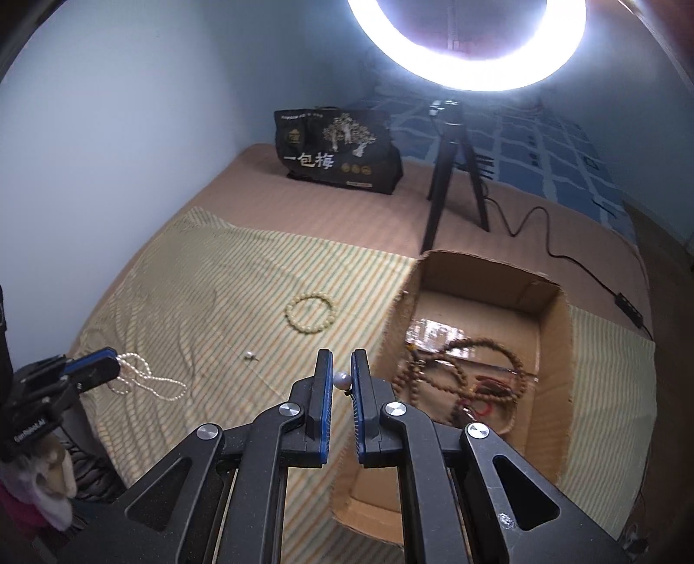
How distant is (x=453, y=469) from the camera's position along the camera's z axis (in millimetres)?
63

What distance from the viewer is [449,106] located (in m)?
0.23

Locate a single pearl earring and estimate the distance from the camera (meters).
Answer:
[342, 381], 0.109 meters

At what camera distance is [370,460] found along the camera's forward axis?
6.6 centimetres

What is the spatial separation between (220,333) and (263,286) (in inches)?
3.39

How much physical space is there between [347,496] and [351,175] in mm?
446

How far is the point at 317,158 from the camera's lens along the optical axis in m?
0.44

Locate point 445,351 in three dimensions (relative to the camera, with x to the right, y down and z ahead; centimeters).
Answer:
(10.3, 6.3, 24.6)

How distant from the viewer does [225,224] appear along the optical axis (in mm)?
444

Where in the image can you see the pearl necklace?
(148, 378)

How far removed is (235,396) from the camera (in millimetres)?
261

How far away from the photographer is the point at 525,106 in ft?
2.02

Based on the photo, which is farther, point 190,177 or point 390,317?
point 190,177

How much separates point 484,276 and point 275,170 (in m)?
0.48

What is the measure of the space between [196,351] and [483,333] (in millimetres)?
343

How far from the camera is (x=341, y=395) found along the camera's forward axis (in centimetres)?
24.8

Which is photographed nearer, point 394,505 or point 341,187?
point 394,505

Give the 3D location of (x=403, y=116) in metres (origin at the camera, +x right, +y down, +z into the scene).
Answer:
(0.193, -0.535, 0.694)

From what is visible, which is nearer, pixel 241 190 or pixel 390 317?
pixel 390 317

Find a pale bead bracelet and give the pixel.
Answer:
(311, 313)
